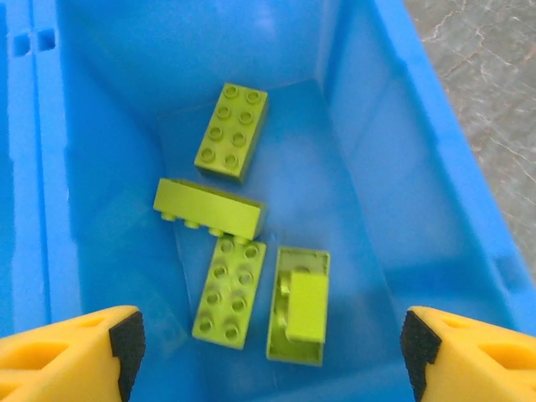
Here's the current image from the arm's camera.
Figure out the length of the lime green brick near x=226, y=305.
5.9 centimeters.

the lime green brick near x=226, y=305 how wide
Maybe 3.1 centimeters.

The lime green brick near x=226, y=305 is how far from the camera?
Close to 19.6 centimeters.

